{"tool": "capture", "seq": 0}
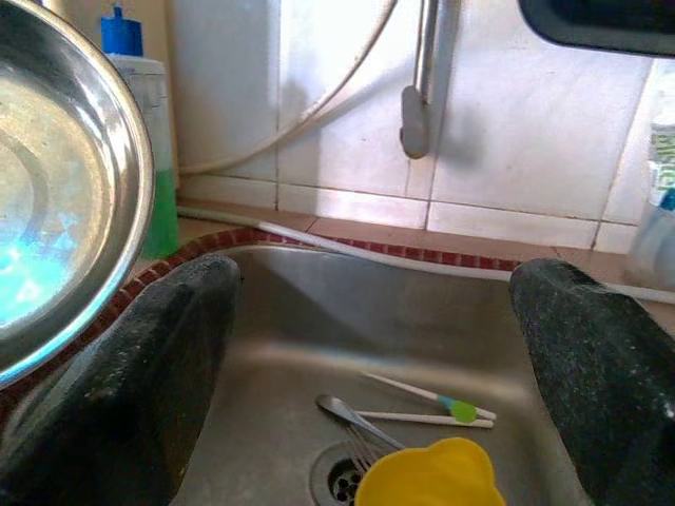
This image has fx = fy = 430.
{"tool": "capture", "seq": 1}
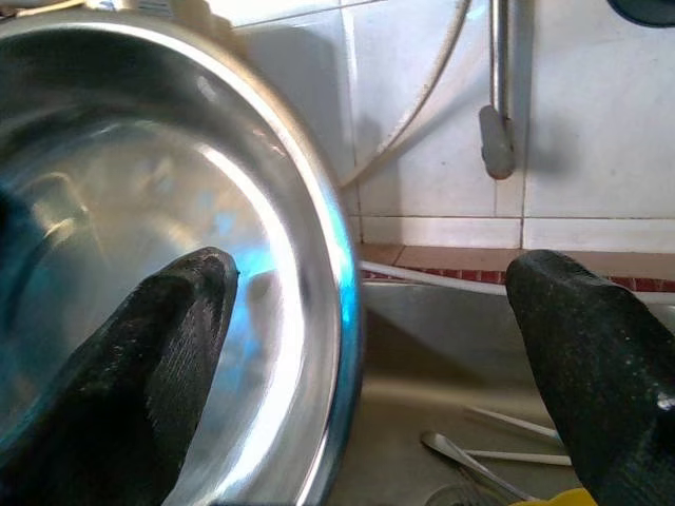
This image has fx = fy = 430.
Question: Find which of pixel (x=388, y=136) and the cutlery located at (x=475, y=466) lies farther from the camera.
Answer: Pixel (x=388, y=136).

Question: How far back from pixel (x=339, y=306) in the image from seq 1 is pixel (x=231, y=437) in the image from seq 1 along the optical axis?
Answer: 0.032 m.

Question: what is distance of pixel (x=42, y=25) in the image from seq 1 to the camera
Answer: 0.114 m.

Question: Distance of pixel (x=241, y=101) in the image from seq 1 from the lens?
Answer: 0.108 m.

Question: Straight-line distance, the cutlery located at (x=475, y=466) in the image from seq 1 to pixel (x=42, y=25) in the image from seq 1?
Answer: 0.426 m.

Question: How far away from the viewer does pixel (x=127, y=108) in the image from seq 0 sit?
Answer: 0.179 m.

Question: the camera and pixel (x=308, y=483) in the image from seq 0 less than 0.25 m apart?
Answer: No.

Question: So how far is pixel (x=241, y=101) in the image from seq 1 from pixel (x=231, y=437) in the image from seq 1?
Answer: 0.094 m.

